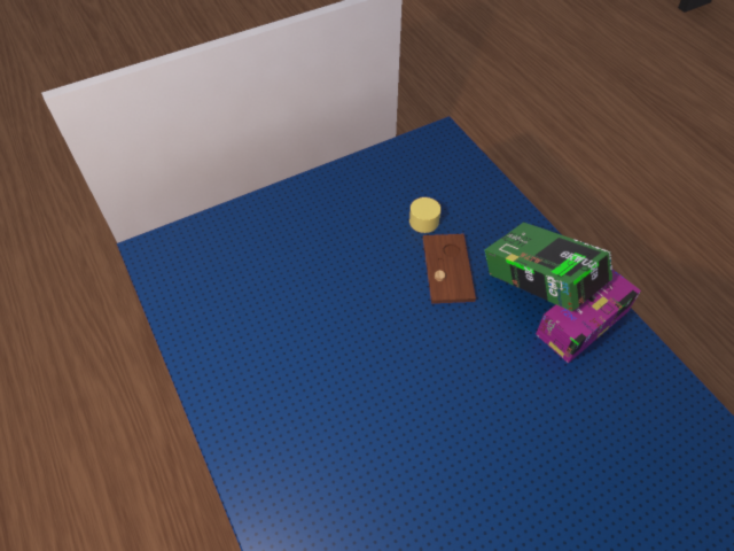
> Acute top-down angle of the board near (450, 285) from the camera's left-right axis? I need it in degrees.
87
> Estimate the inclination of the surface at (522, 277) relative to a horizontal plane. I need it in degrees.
90
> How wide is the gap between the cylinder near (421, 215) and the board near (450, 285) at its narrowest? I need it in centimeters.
1.3
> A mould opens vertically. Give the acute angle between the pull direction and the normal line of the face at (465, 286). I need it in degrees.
0
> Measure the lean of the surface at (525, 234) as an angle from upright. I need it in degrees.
65
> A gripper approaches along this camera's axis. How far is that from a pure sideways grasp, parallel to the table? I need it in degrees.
54
